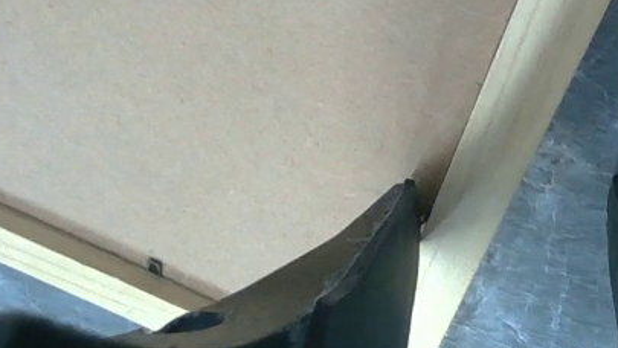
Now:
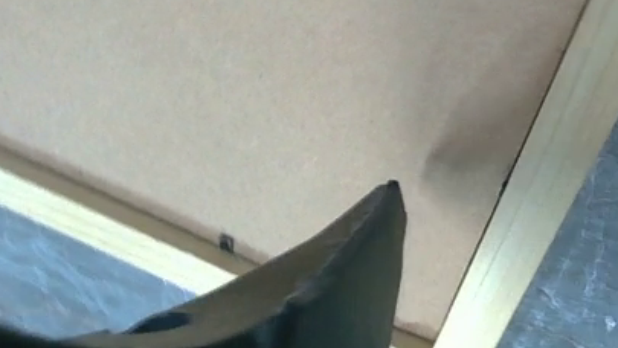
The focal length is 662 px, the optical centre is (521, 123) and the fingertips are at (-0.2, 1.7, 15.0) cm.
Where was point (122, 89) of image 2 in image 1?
[42, 112]
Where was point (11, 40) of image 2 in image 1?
out of view
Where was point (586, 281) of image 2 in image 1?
[552, 316]
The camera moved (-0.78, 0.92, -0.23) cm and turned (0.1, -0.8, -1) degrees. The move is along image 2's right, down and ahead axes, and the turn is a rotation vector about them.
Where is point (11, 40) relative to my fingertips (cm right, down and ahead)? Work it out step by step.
Same point in image 1: out of view, so can't triangulate
Depth by eye ~ 17.3 cm
Right of the camera ~ -13.5 cm
Down from the camera ~ -2.2 cm
From the fingertips = (right, down, depth) - fingertips = (-13.5, -2.2, 17.3) - (-0.2, 1.7, 15.0) = (-13.3, -3.9, 2.3) cm
Is that point where the fingertips would close? no
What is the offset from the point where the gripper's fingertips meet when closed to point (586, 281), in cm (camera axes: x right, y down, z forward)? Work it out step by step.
Same point in image 1: (552, 316)
Lens distortion: small
With the camera's turn undone = (552, 316) rotated by (-0.1, 0.8, 1) degrees = (558, 318)
Disparity in y = 318 - 281 = 37 px
Pixels from centre = 318 - 123 = 195 px
Depth = (focal length * move down - pixels from centre * move ahead) / disparity = (662 * 0.92 - 195 * (-0.23)) / 37 = (609.04 - (-44.85)) / 37 = 653.89 / 37 = 17.7 cm
Right of the camera = (x - centre x) * depth / focal length = (586 - 521) * 17.7 / 662 = 1.7 cm
Down from the camera = (y - centre y) * depth / focal length = (281 - 123) * 17.7 / 662 = 4.2 cm
From the fingertips = (right, down, depth) - fingertips = (1.7, 4.2, 17.7) - (-0.2, 1.7, 15.0) = (1.9, 2.5, 2.7) cm
Is that point where the fingertips would close? no
